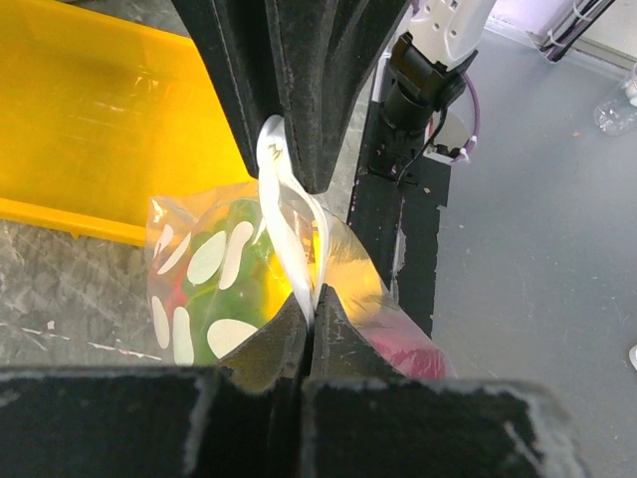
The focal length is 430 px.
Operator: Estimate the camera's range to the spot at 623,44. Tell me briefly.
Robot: Around 83.4 centimetres.
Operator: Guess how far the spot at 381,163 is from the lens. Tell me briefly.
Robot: Roughly 54.1 centimetres from the viewpoint.
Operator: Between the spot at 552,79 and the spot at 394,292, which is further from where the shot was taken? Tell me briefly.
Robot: The spot at 552,79, by depth.
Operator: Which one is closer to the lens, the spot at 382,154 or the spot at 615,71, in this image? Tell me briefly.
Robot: The spot at 382,154, by the look of it.
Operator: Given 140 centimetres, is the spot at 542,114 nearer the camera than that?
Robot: Yes.
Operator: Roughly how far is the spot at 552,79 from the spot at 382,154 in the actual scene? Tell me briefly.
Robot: About 38.6 centimetres, straight-line.
